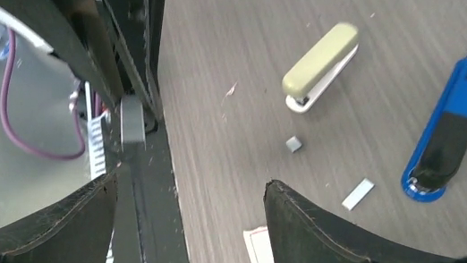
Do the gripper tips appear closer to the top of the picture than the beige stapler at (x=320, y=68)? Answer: No.
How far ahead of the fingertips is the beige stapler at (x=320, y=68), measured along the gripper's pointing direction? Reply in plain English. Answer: The axial distance from the jaws to the beige stapler at (x=320, y=68) is 20.9 centimetres.
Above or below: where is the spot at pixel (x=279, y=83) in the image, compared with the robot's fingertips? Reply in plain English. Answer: The spot at pixel (x=279, y=83) appears above the robot's fingertips in the image.
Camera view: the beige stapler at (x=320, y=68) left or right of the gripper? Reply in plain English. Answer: Aligning the TCP with the beige stapler at (x=320, y=68) requires a shift to the right.
